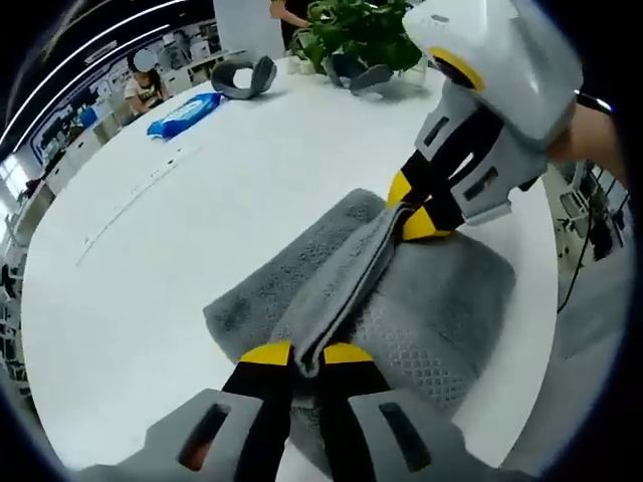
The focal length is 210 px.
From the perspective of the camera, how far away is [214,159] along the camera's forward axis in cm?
25.9

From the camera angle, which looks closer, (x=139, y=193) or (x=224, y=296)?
(x=224, y=296)

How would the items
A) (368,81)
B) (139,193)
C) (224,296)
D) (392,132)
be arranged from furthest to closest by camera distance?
(368,81), (392,132), (139,193), (224,296)

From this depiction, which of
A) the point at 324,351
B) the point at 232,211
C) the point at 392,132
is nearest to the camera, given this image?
the point at 324,351

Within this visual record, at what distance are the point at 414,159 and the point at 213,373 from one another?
218 mm

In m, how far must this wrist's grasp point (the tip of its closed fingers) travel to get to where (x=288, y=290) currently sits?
0.03

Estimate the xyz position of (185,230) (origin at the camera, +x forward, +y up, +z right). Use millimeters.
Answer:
(194, 14, -134)

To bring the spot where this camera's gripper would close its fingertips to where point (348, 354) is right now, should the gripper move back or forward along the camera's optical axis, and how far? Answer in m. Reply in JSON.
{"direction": "back", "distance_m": 0.038}

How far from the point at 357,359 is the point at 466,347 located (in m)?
0.09

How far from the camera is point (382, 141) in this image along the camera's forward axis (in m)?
0.27

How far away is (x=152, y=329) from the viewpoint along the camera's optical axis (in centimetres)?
13.7

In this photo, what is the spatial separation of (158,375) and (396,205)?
242 millimetres

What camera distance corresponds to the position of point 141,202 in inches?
8.84

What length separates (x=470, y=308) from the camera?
11.8 cm

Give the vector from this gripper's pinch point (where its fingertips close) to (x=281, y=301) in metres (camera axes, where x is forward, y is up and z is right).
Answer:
(0.010, 0.013, -0.018)

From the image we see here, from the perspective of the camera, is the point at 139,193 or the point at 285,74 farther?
the point at 285,74

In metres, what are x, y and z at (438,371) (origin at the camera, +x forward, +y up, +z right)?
(0.098, -0.079, 0.078)

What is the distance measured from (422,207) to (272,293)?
119mm

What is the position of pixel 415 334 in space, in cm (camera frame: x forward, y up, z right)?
(11.4, -5.7, 6.4)

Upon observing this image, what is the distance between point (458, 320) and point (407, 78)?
2.361ft

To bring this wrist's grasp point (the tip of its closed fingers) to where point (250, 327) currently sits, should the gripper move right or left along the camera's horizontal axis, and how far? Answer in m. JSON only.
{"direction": "left", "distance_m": 0.037}

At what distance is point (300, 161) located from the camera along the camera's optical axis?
24.5 cm

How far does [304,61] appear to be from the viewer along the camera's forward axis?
1.425ft

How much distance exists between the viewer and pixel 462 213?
0.11 meters

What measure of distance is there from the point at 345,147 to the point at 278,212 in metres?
0.14

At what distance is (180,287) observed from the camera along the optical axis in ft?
0.53

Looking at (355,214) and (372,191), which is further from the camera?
(372,191)
